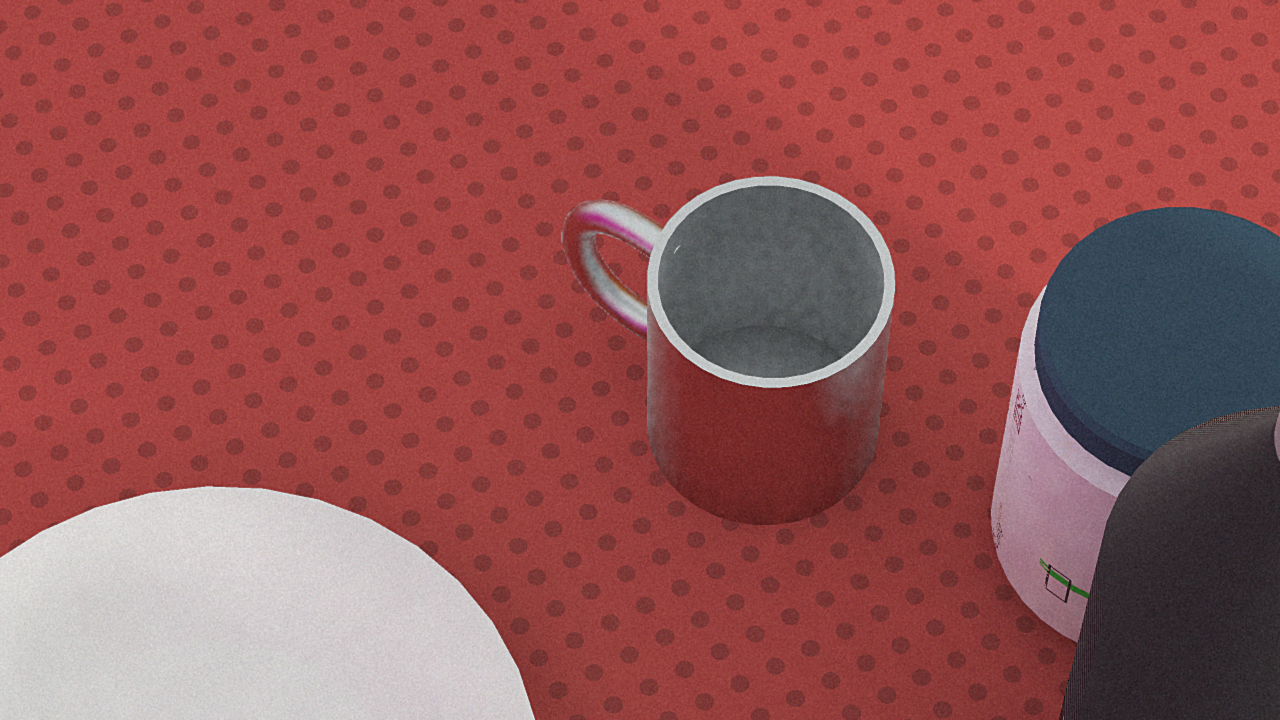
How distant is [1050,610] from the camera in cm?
102.3

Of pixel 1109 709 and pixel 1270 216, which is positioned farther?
pixel 1270 216

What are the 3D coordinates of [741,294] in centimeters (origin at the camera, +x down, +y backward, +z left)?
(-2.0, -106.7, -3.0)

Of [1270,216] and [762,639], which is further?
[1270,216]

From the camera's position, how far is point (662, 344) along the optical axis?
3.277 ft

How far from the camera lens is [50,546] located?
1026 millimetres

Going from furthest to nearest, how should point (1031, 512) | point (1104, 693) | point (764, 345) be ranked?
point (764, 345), point (1031, 512), point (1104, 693)

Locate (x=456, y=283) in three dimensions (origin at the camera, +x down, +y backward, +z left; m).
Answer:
(-0.024, -1.096, 0.056)

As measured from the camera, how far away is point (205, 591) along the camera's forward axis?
1.032 metres

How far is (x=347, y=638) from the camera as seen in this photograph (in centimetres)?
102.6

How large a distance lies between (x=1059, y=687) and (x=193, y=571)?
25.2 cm

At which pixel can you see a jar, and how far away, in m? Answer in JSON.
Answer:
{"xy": [1126, 382], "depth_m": 0.945}

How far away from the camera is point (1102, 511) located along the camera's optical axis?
96.0 cm

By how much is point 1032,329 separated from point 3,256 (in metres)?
0.331

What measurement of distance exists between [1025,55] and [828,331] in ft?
0.423

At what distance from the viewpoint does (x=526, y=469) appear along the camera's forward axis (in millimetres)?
1063

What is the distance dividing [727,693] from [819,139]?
194mm

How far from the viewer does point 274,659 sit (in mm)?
1027
